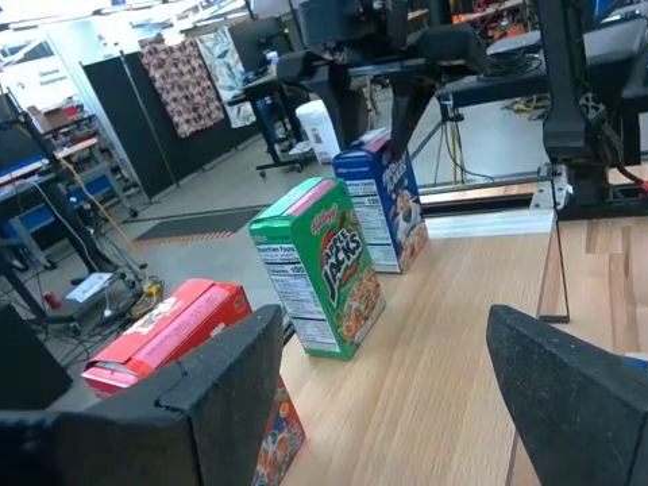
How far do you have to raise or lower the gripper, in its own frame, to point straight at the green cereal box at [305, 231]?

Go 35 mm down.

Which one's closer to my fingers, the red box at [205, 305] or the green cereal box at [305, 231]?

The red box sits closer.

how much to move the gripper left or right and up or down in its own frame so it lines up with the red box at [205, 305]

It's 80 mm left and 45 mm down in the gripper's frame.

